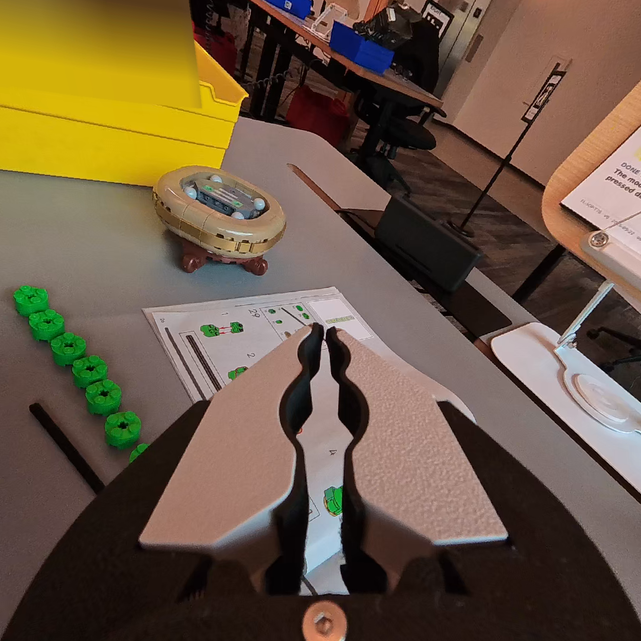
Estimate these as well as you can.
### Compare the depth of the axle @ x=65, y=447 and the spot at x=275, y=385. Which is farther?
the axle @ x=65, y=447

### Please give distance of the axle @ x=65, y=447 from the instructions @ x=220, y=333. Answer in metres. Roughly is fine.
0.12 m

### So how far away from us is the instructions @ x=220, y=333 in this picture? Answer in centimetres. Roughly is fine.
27 cm

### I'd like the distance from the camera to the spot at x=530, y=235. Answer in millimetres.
4008 mm

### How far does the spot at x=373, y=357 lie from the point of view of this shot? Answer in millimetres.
112 mm

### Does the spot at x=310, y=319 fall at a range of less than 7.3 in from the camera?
no

